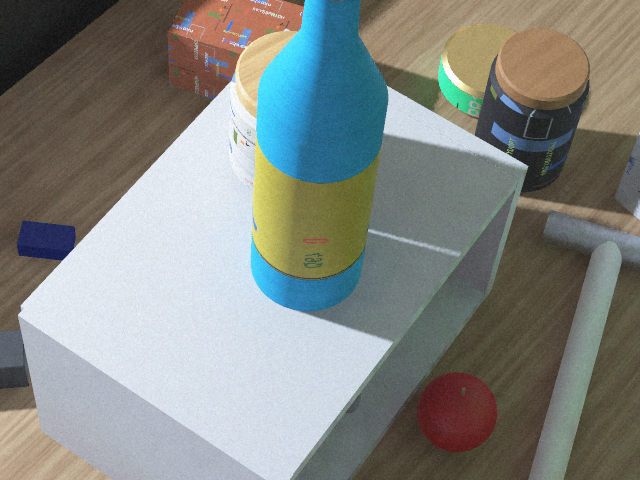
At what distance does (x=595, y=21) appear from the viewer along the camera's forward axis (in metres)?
1.42

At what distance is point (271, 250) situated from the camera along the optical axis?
3.257 ft

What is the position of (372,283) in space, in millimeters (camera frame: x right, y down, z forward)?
(36, 29, 1054)

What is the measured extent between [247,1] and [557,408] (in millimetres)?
430

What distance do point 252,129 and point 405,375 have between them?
273 mm

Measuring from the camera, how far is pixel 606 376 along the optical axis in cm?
122.5

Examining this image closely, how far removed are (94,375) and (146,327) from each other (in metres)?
0.05

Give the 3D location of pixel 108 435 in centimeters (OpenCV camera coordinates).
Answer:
(-14.8, 13.6, 108.7)

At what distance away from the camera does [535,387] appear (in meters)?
1.22

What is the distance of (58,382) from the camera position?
1.07m

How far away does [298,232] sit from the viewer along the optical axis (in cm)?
96.0

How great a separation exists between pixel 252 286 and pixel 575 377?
0.29 m

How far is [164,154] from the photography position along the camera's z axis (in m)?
1.10

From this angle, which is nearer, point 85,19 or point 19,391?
point 19,391

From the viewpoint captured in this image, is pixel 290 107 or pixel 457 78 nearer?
pixel 290 107

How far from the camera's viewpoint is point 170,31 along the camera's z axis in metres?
1.29

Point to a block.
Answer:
[45,240]

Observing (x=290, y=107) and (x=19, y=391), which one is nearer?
(x=290, y=107)
